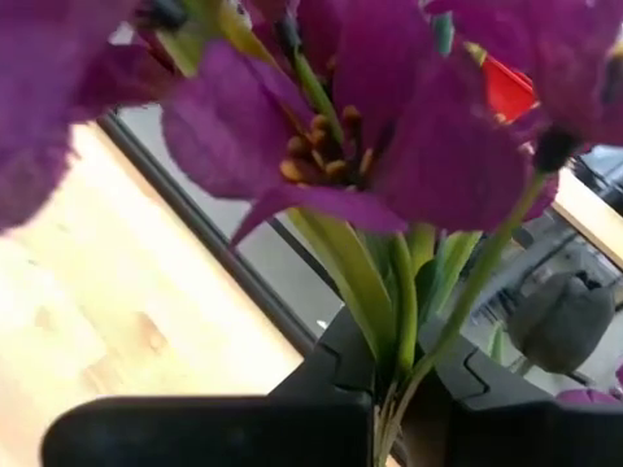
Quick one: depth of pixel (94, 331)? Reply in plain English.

From the viewpoint of this photo, pixel (94, 331) is 15.5 inches away.

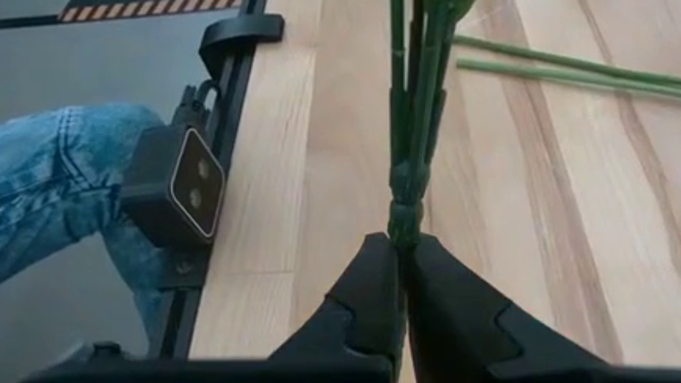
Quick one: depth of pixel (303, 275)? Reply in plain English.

From the viewpoint of this photo, pixel (303, 275) is 9.8 inches away.

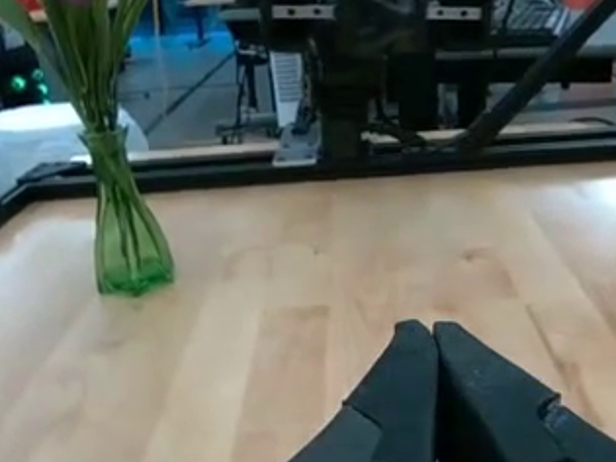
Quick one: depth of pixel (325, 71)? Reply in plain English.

From the viewpoint of this photo, pixel (325, 71) is 26.8 inches away.

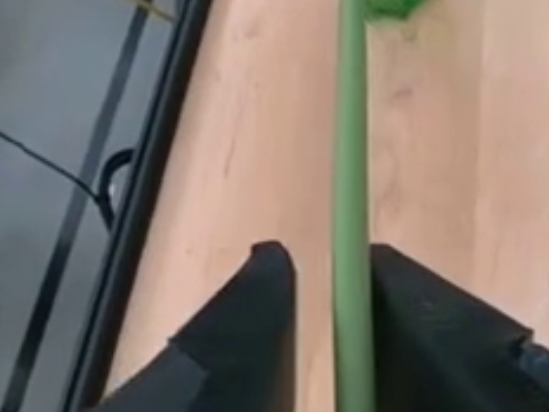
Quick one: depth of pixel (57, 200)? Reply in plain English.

From the viewpoint of this photo, pixel (57, 200) is 87.1 inches away.

